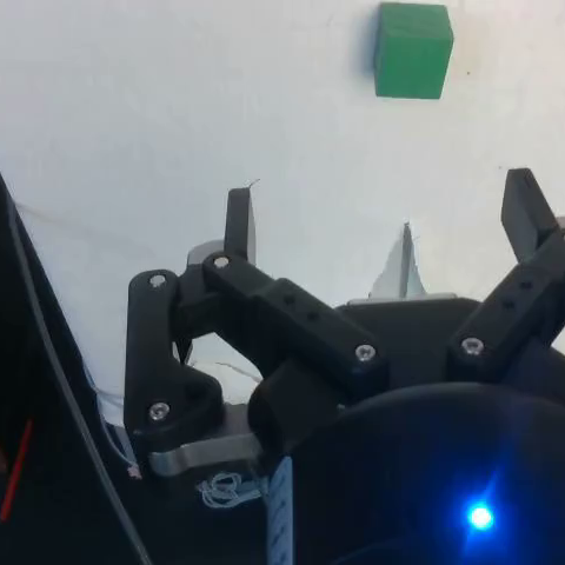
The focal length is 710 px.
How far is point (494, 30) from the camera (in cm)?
55.6
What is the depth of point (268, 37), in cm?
56.6
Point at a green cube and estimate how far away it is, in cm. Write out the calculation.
Pixel: (414, 34)
Endpoints: (377, 49), (450, 52)
Apparent span = √((450 − 377)² + (52 − 49)²) = 73 px
True span ≈ 5.2 cm
Distance from the camera = focal length × true span / apparent span = 710 × 5.2 / 73 = 50.6 cm
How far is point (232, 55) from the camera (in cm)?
57.8
